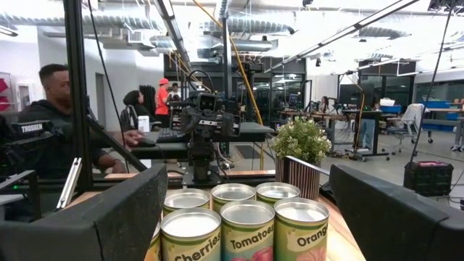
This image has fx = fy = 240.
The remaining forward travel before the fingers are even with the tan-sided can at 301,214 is 14.2 centimeters.
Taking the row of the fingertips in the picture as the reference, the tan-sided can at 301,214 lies below it.
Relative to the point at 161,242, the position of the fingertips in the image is higher.
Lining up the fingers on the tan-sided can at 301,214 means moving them 7.9 centimeters right and 14.2 centimeters down.
